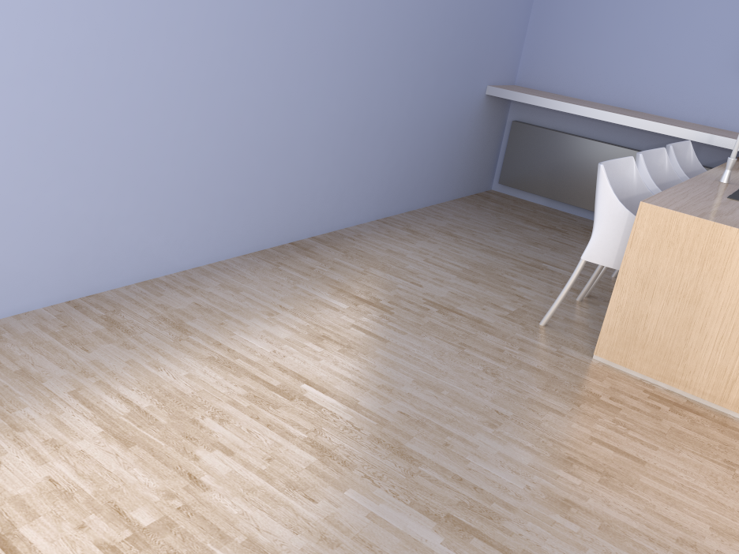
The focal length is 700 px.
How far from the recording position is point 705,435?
8.56ft

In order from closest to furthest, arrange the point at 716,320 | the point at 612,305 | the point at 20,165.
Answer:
the point at 20,165
the point at 716,320
the point at 612,305

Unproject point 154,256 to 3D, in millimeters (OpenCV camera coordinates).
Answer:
(-962, -90, 3118)

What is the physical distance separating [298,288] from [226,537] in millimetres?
1645

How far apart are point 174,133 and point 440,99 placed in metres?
2.18

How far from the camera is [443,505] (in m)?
2.02

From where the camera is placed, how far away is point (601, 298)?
378 centimetres

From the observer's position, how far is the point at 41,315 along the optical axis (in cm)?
269

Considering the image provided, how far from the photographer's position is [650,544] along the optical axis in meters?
1.99

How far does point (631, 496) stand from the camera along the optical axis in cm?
219

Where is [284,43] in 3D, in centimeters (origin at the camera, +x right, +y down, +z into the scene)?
(-40, -111, 332)

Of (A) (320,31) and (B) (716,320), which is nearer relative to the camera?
(B) (716,320)

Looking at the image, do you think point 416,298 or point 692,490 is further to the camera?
point 416,298

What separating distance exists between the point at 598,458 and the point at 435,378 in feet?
2.15

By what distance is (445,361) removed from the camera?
2844 mm

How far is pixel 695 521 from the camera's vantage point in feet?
6.98

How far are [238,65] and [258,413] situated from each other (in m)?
1.64

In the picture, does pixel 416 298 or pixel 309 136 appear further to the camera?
pixel 309 136

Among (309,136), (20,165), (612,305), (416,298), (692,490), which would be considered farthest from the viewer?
(309,136)

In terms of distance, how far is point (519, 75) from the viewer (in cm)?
541

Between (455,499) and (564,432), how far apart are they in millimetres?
624

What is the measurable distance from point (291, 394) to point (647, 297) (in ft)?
4.96

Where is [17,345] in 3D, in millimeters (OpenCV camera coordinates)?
(-1246, 242, 2462)
